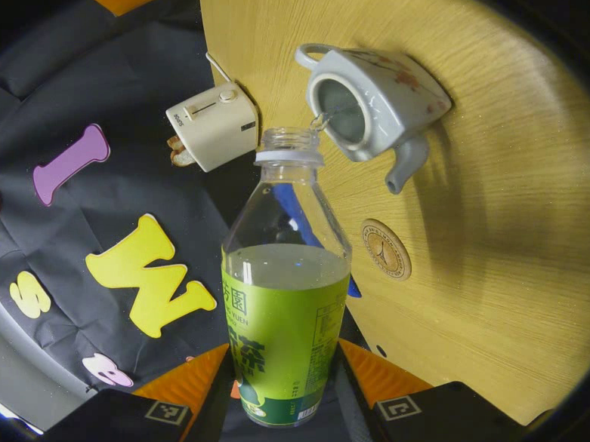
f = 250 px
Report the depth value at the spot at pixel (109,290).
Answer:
50.9 cm
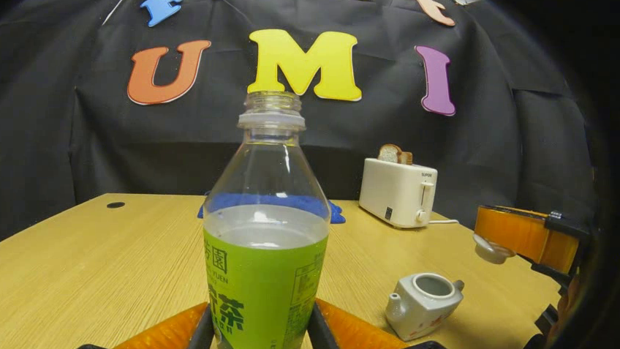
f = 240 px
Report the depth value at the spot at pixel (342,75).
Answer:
63.9 cm
